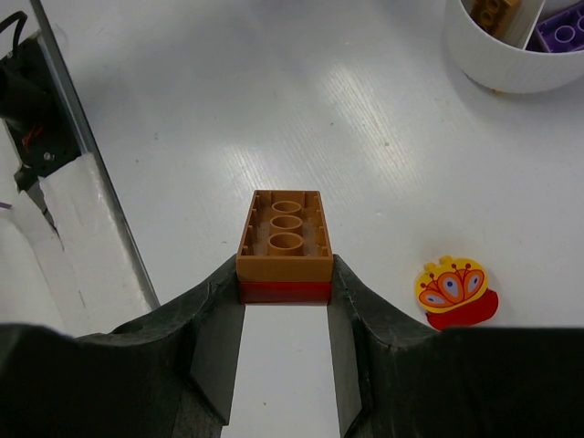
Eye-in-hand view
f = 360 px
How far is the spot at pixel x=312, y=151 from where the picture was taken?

39.4 centimetres.

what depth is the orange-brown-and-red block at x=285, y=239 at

13.2 centimetres.

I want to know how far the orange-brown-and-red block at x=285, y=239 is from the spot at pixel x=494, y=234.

28.3 centimetres.

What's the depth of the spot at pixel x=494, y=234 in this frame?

34.0 centimetres.

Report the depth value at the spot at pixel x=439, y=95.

36.3 centimetres.

